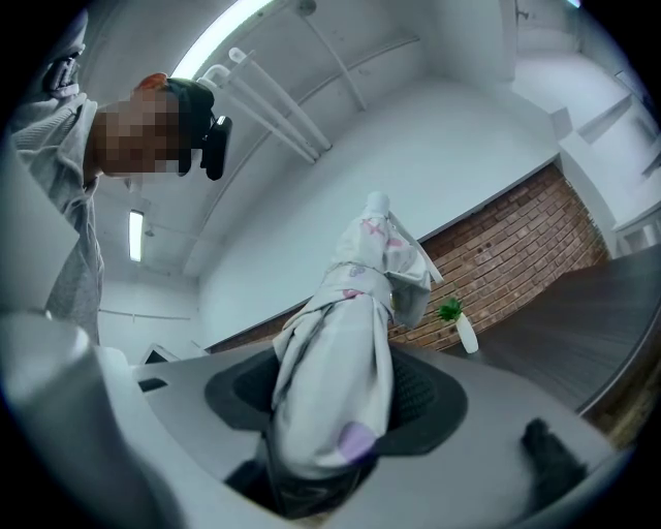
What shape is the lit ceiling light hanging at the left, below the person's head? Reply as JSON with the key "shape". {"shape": "rectangular"}
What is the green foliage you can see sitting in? A white vase
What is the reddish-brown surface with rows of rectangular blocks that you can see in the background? A brick wall
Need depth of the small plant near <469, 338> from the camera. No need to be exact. 0.6 metres
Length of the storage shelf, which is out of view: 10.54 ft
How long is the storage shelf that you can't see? The storage shelf is 10.54 ft long.
